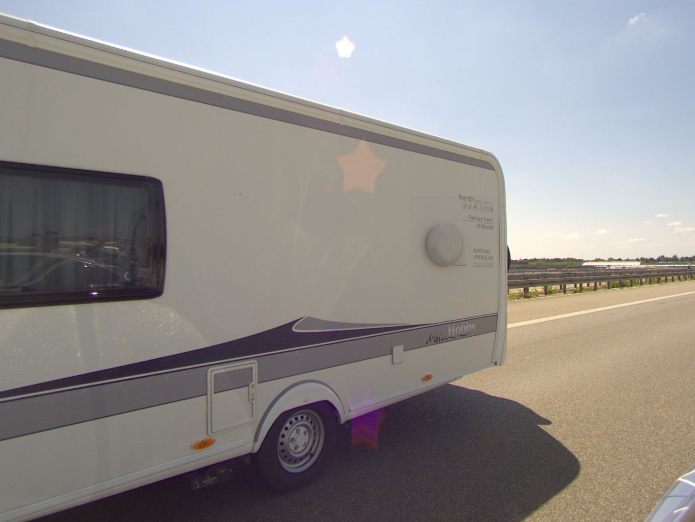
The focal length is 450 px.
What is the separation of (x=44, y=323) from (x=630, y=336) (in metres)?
9.87

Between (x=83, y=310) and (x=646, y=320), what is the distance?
1262cm

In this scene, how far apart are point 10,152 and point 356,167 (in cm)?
211

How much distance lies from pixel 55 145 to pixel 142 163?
0.38m

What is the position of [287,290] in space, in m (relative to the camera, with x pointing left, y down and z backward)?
(0.38, 0.18, -2.88)

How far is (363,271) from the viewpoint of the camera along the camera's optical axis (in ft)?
11.1

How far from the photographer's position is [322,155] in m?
3.10

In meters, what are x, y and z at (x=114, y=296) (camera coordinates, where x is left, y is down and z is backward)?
(1.13, 0.17, -2.15)

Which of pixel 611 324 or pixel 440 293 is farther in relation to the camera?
pixel 611 324

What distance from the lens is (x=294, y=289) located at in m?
2.91

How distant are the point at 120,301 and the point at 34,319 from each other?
0.36 metres

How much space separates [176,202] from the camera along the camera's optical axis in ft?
8.11

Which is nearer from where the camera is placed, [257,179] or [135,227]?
[135,227]

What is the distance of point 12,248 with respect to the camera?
1.87 meters

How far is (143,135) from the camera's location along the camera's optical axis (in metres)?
2.26

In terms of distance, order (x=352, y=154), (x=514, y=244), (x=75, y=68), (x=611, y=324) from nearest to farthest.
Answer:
(x=75, y=68)
(x=352, y=154)
(x=514, y=244)
(x=611, y=324)

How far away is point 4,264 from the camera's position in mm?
1858

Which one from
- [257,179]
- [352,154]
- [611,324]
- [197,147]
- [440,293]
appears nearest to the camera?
[197,147]

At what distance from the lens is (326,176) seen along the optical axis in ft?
10.3

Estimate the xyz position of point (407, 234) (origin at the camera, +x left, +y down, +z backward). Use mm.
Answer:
(-486, -209, -3705)

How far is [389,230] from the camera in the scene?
3.55 m

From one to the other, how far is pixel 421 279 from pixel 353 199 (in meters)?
0.97

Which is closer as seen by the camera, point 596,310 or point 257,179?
point 257,179
